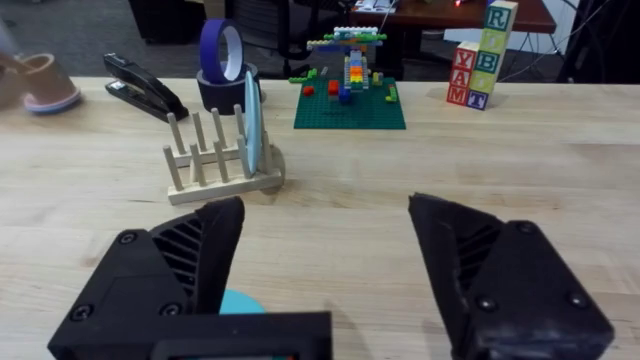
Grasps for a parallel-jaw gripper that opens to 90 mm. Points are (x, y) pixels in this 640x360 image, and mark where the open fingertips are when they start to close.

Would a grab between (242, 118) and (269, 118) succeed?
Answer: Yes

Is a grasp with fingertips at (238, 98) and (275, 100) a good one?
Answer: Yes

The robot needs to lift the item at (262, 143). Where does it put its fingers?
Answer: [[241, 116], [269, 111]]

